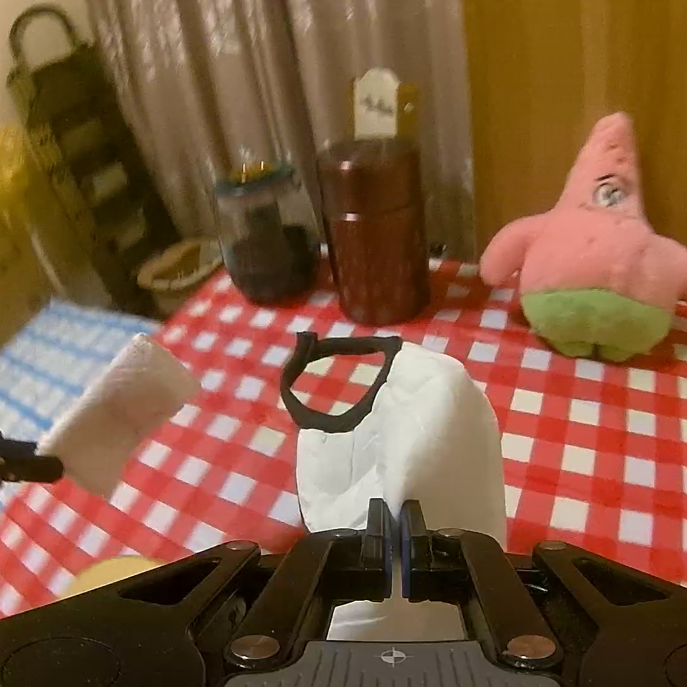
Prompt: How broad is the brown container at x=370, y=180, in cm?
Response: The brown container at x=370, y=180: about 10.1 cm.

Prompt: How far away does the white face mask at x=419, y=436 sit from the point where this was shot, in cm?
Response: Maybe 15.5 cm.

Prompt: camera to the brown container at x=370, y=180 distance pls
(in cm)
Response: Depth: 41.4 cm.

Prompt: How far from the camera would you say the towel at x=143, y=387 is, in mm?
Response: 244 mm from the camera.

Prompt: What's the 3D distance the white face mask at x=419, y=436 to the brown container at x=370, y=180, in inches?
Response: Approximately 13.5 in.

